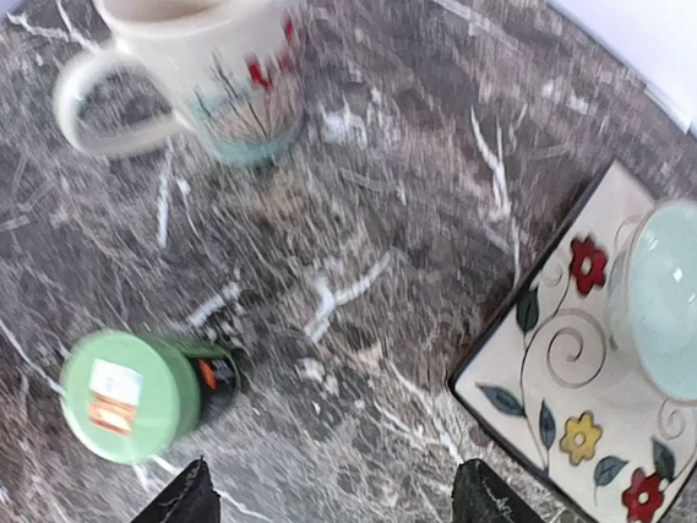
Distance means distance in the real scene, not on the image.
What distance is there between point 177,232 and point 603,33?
1.356 feet

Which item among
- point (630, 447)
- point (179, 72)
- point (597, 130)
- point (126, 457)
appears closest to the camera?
point (126, 457)

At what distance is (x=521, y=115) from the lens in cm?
28.1

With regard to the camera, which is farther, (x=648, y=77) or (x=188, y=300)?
(x=648, y=77)

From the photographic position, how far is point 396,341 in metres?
0.243

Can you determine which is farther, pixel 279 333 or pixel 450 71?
pixel 450 71

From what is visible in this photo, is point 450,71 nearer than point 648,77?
Yes

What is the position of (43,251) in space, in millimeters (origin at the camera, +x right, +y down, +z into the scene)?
(-218, -8, 245)

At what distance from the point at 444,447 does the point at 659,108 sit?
347 millimetres

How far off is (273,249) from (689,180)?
13.84 inches

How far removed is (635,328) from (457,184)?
0.469ft

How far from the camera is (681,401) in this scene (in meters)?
0.173

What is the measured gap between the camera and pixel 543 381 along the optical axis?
0.232 metres

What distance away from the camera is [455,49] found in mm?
291

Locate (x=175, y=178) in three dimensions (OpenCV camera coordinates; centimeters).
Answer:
(-11.5, -5.6, 26.0)

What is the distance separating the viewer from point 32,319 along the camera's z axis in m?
0.235

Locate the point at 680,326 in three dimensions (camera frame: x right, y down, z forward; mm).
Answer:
(211, 40, 206)

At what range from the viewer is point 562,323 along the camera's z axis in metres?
0.239

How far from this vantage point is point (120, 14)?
0.138 metres

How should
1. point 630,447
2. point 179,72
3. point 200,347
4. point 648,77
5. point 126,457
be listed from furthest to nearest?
point 648,77 → point 630,447 → point 200,347 → point 179,72 → point 126,457

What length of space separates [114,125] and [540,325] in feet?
1.065

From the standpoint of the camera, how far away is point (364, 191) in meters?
0.262

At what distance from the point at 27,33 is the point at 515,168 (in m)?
0.464
